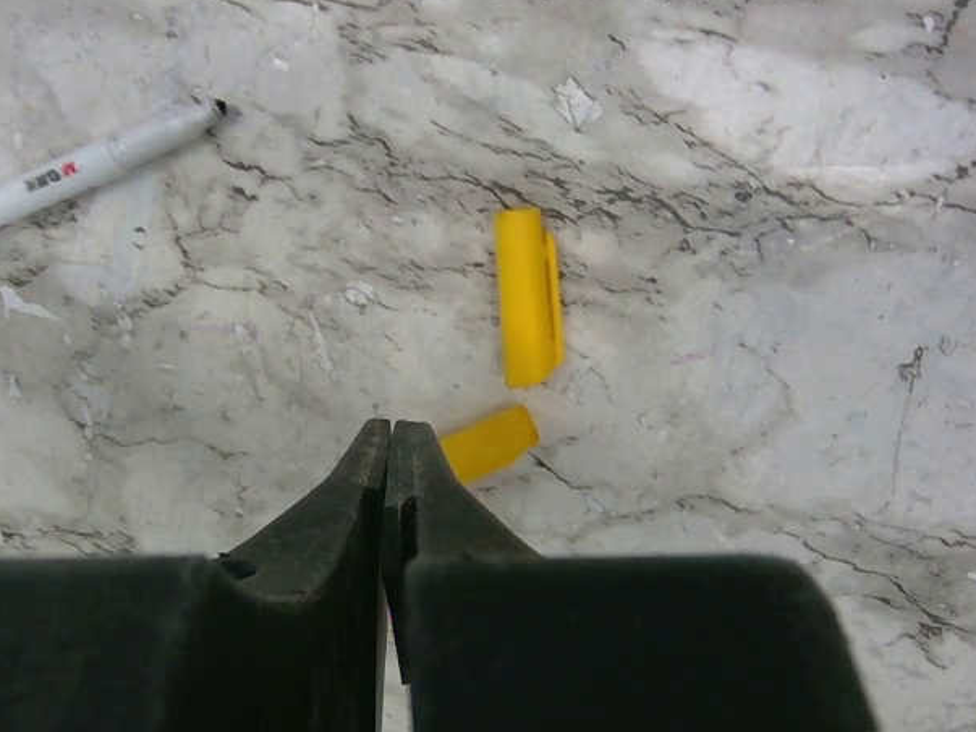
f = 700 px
| longest extent of the yellow cap @ (526, 246) (mm) | 40 |
| the yellow cap @ (526, 246)_width (mm) | 14 |
